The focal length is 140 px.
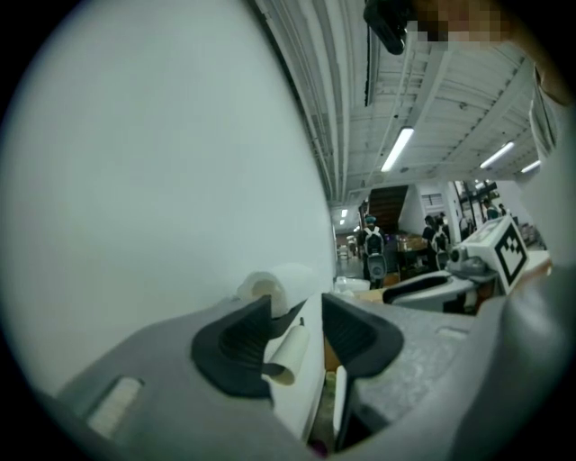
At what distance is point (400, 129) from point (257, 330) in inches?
92.86

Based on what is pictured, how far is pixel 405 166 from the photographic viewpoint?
227.3 cm

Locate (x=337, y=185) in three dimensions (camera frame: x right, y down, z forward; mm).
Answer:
(953, -933, 2691)

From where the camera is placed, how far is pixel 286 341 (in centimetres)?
17.8

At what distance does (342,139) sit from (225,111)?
1926mm

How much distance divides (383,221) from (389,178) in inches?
47.14

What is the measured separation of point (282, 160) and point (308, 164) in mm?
739

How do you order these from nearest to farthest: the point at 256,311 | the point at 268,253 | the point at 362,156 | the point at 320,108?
1. the point at 256,311
2. the point at 268,253
3. the point at 320,108
4. the point at 362,156

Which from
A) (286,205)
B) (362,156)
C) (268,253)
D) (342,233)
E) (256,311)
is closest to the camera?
(256,311)

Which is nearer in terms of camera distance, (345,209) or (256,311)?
(256,311)

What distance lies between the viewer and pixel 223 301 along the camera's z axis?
0.544 feet

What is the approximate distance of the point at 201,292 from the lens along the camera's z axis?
0.137 m

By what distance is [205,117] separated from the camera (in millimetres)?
154

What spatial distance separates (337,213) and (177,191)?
3802 mm

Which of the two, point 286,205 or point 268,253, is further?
point 286,205

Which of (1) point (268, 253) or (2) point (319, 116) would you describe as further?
(2) point (319, 116)

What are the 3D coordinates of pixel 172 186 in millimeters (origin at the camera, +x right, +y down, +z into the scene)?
(-130, -47, 117)

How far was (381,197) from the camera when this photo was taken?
3023 millimetres

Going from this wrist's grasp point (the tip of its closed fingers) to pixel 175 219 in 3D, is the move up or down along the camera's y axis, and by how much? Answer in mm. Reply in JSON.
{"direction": "up", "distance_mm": 65}

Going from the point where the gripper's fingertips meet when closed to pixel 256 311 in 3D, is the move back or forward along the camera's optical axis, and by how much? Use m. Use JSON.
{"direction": "back", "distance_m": 0.033}

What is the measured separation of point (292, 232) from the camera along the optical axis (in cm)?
50.0

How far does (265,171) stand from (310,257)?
55.9cm

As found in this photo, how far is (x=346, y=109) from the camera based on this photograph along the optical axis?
3.514 ft

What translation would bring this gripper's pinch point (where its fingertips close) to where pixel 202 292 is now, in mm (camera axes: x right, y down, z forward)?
(-115, 22, 28)

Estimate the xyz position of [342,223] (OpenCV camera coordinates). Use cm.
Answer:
(149.1, -17.3, 383.7)

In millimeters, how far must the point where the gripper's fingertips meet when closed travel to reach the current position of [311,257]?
706

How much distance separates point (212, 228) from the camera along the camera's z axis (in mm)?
170
